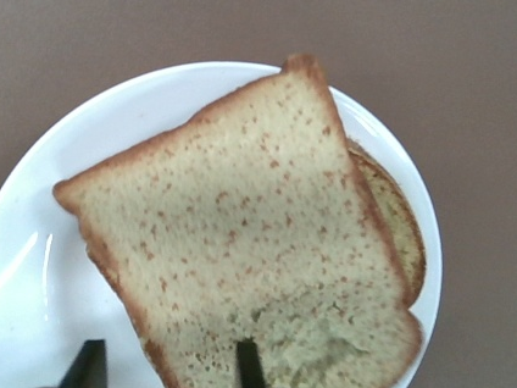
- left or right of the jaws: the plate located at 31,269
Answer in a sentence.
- Pretty sure it's left.
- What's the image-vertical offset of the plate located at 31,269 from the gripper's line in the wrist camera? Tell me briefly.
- Approximately 0.9 inches up.
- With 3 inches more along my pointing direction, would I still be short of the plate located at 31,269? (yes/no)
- no
